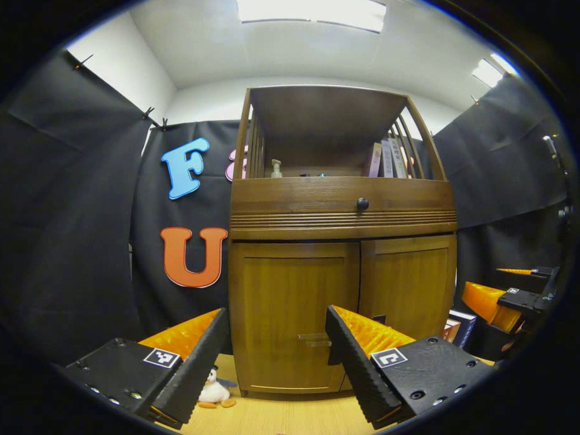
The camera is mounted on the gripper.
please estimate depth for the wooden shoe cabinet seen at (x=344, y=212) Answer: The camera is separated from the wooden shoe cabinet seen at (x=344, y=212) by 15.3 inches.
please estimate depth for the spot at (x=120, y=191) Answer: The camera is separated from the spot at (x=120, y=191) by 23.3 inches.
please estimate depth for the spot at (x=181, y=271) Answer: The camera is separated from the spot at (x=181, y=271) by 28.1 inches.
